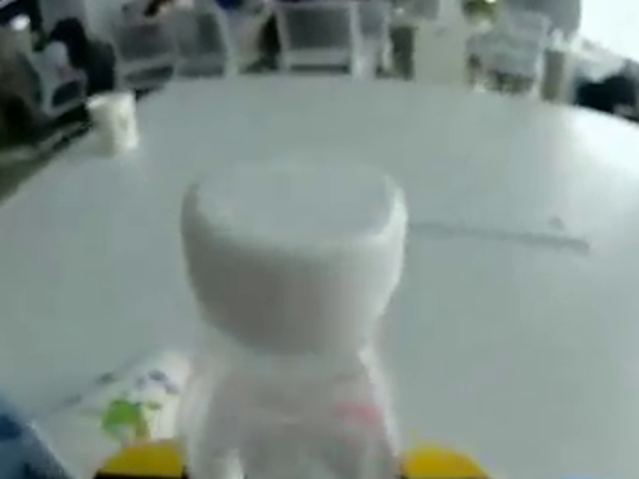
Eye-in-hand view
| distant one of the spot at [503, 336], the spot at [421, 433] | spot at [503, 336] |
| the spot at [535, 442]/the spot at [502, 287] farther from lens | spot at [502, 287] |
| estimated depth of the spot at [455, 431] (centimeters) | 20 |
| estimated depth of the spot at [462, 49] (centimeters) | 253 |
